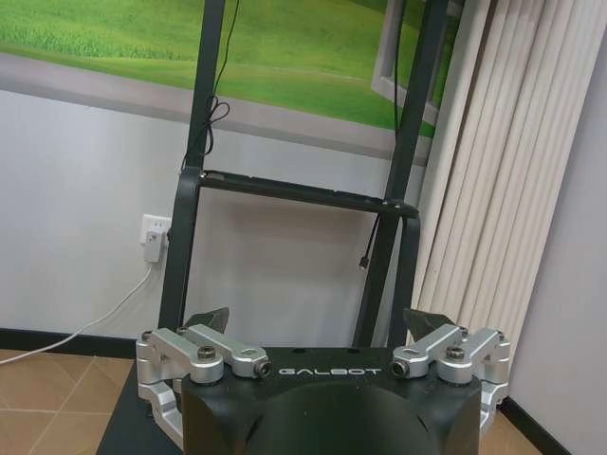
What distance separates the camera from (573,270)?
0.960 meters

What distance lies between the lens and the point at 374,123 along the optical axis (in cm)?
102.4

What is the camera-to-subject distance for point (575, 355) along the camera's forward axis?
930mm

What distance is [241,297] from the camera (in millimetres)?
1079

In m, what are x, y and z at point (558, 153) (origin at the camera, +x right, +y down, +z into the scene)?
(0.691, -0.204, 0.967)

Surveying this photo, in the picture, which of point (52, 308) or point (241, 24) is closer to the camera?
point (241, 24)

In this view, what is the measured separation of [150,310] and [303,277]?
1.464 feet

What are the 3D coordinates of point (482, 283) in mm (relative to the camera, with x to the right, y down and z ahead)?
(511, 149, 1014)

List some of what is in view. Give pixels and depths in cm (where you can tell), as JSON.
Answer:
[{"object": "black screen stand", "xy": [285, 189], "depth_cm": 72.0}, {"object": "white cable", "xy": [92, 323]}, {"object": "wall socket", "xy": [153, 237], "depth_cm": 97.3}]

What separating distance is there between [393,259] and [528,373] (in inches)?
19.88

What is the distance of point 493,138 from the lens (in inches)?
36.74

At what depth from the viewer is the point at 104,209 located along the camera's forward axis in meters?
0.972

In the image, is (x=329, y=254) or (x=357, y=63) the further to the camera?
(x=329, y=254)

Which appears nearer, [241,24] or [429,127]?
[241,24]

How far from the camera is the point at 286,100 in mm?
975

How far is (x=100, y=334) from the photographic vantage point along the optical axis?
41.08 inches

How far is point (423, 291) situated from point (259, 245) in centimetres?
46.9

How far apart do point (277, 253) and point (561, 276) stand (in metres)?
0.779
